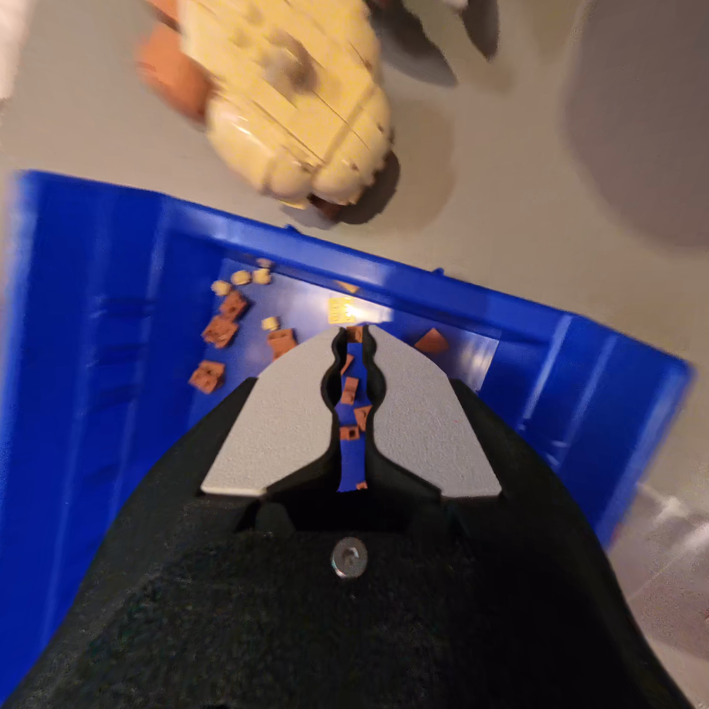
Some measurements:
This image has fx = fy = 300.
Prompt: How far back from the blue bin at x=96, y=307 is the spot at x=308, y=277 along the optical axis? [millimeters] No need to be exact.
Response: 45 millimetres

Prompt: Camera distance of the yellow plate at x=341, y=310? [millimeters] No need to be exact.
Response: 190 millimetres

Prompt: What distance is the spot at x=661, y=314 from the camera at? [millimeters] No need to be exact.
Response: 175 millimetres

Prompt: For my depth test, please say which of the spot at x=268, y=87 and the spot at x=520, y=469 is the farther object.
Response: The spot at x=268, y=87

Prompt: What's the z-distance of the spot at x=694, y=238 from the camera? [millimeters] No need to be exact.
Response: 168 millimetres

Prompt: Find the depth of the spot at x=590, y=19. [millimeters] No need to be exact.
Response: 159 millimetres

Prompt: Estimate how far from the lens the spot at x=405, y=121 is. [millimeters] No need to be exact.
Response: 175 millimetres

